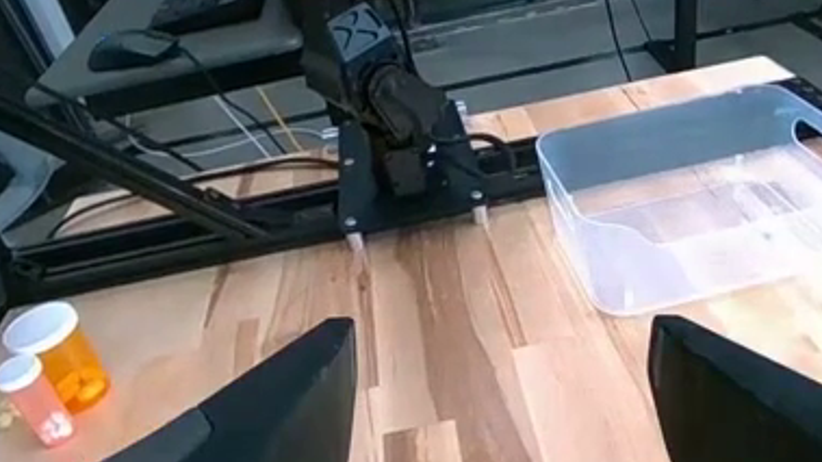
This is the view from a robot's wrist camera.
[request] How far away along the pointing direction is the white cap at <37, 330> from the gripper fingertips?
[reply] The gripper's remaining advance to be level with the white cap at <37, 330> is 30.3cm.
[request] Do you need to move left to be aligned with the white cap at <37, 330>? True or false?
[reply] True
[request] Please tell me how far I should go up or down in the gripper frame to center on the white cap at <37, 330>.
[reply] For the arm to point straight at the white cap at <37, 330>, its up/down shift in the gripper's frame is 16.9cm down.
